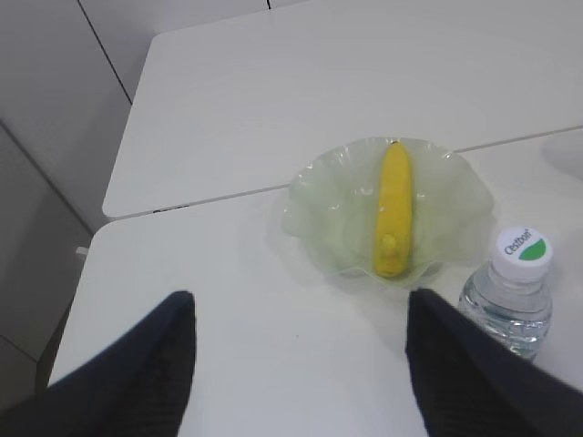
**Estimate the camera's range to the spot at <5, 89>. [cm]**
108.6 centimeters

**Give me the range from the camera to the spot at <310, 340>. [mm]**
438 millimeters

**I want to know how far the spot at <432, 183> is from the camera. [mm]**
523 millimeters

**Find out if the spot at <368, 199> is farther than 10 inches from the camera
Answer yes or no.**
yes

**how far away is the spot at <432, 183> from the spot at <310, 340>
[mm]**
231 millimeters

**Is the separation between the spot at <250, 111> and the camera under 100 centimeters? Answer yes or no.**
yes

